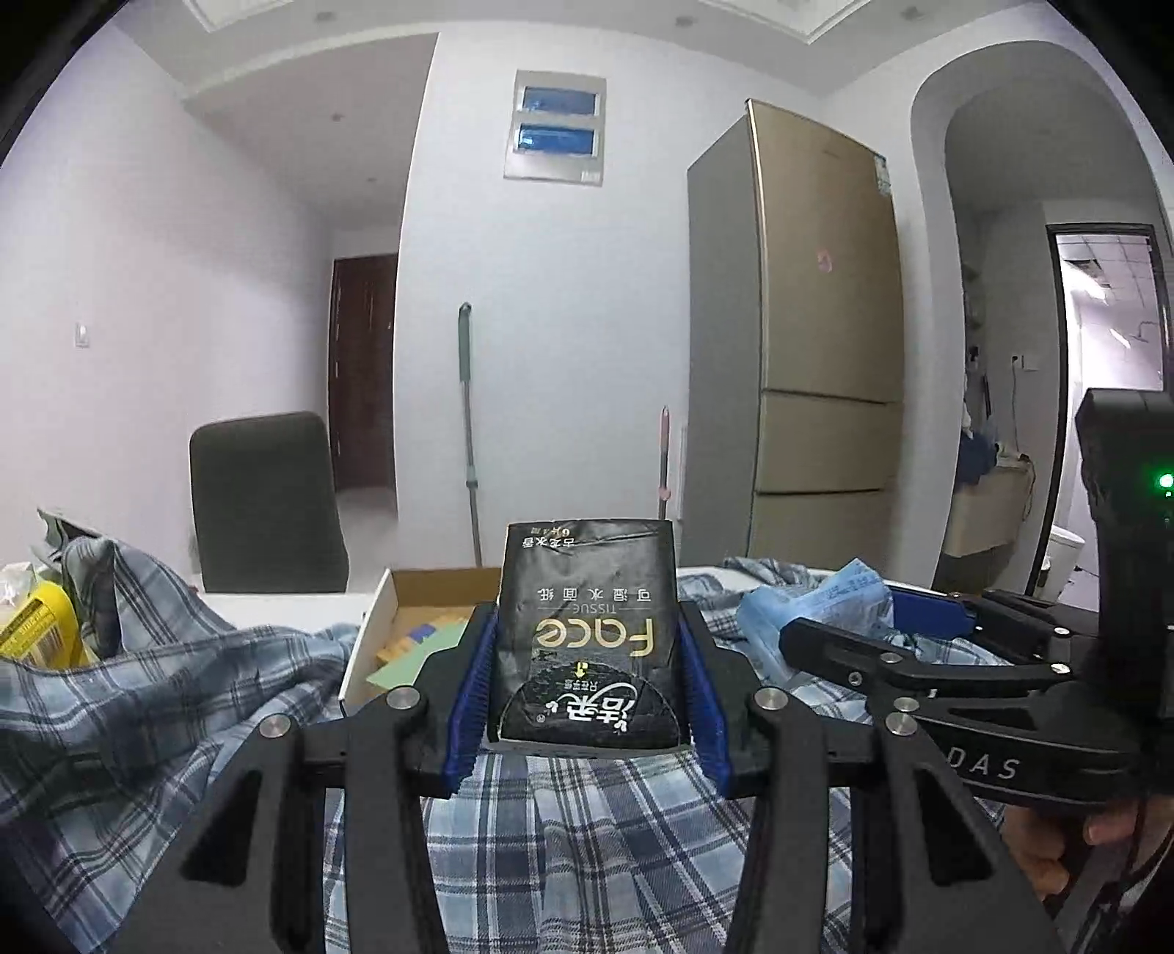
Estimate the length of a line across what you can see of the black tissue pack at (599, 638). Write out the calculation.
Physical size ~ 4.6 cm
Edges: (497, 638), (677, 638)
Apparent size = 677 - 497 = 180 px
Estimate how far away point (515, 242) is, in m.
1.251
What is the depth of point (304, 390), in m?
3.030
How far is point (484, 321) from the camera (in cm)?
129.7
